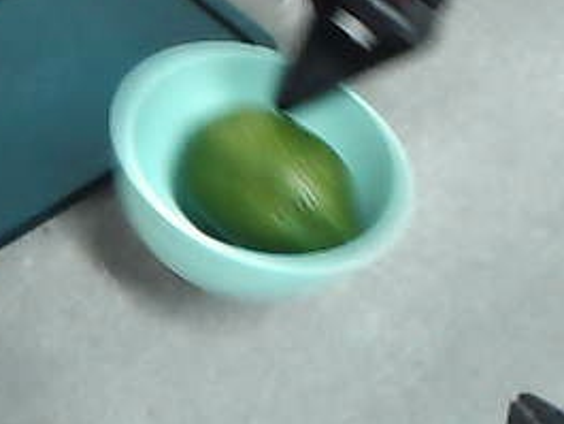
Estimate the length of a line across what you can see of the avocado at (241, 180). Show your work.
Physical span ~ 7.9 cm
Endpoints: (177, 180), (352, 180)
Span in pixels = 352 - 177 = 175 px
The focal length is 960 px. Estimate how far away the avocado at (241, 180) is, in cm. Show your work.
Distance = focal length * physical span / span in pixels = 960 * 7.9 / 175 = 43.3 cm
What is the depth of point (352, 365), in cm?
44.0
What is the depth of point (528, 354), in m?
0.447
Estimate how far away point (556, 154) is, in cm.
52.5
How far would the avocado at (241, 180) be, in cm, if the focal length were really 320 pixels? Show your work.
Distance = focal length * physical span / span in pixels = 320 * 7.9 / 175 = 14.4 cm
